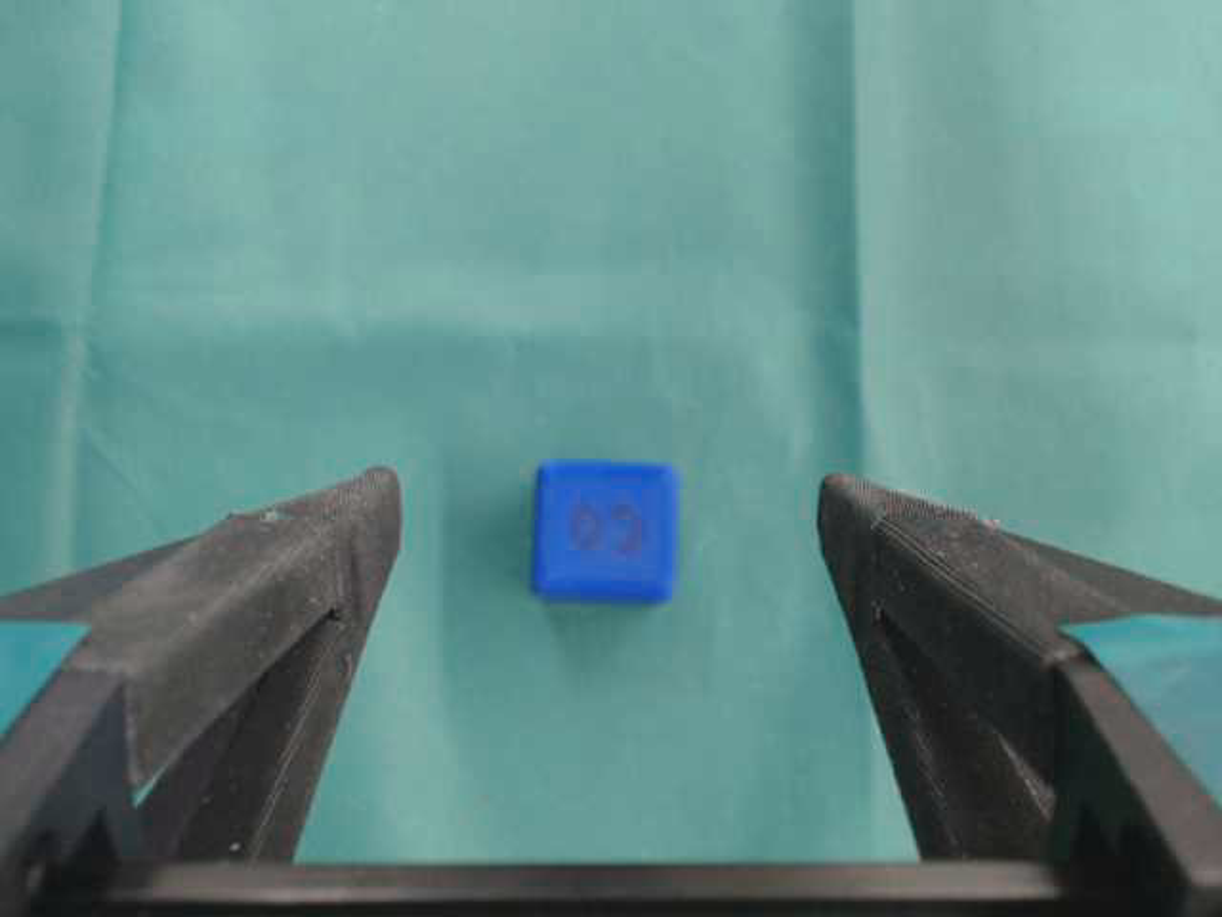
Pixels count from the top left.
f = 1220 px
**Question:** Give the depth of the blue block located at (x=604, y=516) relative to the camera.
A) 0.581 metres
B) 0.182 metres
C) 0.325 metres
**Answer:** C

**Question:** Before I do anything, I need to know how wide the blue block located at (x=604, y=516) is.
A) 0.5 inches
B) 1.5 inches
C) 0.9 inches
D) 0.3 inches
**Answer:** B

